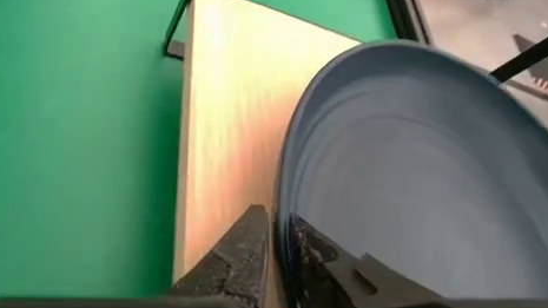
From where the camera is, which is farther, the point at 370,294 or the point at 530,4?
the point at 530,4

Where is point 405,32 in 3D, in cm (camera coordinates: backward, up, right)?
(-32.3, 9.9, 10.7)

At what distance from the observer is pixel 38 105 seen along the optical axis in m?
0.151

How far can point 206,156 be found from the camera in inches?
5.31

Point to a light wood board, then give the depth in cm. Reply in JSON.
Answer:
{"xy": [228, 116], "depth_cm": 14.7}

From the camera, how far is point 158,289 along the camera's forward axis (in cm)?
14.8

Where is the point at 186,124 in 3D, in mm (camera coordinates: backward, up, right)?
(-138, 11, -32)

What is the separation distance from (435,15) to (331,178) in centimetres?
240.9

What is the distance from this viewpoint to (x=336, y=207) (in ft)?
0.475

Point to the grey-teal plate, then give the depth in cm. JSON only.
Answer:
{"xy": [434, 176], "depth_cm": 17.7}

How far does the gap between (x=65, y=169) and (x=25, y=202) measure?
1.9 cm

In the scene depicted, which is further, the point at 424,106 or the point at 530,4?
the point at 530,4

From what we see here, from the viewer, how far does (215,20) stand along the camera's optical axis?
0.165 metres

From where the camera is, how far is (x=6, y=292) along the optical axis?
4.76 inches

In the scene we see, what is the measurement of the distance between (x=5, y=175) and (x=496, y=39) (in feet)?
9.608

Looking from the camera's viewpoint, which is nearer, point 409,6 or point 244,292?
point 244,292

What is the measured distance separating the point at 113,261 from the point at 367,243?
9.7 centimetres

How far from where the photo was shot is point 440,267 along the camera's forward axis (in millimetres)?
159

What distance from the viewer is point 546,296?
0.172m
